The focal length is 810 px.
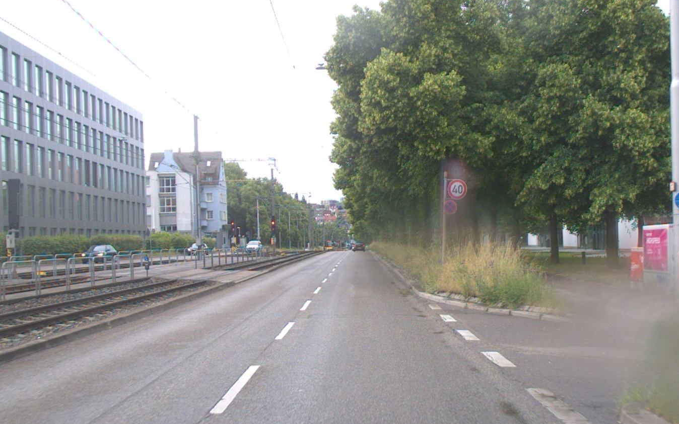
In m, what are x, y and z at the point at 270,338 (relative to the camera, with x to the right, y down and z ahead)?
(-1.12, 1.97, 13.31)

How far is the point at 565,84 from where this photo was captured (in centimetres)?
2852

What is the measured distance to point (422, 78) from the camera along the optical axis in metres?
28.6

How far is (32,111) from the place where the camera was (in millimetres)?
74193

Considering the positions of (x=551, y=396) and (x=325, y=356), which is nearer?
(x=551, y=396)

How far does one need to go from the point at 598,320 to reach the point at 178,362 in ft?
29.0

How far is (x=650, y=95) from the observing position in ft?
95.4

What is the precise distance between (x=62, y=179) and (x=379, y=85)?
6119 cm

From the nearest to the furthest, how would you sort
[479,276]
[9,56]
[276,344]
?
[276,344] → [479,276] → [9,56]

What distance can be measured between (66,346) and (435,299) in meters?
11.6

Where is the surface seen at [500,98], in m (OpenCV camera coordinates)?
(6.22, -4.20, 31.28)

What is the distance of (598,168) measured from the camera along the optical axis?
28.7m

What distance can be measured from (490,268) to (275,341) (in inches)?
356

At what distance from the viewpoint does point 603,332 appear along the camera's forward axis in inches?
564

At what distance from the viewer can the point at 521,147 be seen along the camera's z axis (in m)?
29.8

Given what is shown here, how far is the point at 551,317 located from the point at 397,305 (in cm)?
483

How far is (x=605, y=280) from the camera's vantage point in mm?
25034

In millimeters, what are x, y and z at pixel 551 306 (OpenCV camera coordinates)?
(4528, 1915, 17143)

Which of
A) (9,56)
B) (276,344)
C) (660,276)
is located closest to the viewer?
(276,344)

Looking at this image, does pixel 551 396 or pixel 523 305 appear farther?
pixel 523 305

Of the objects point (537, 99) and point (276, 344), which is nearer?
point (276, 344)

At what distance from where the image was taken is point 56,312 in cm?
2003

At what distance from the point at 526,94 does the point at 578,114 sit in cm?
312
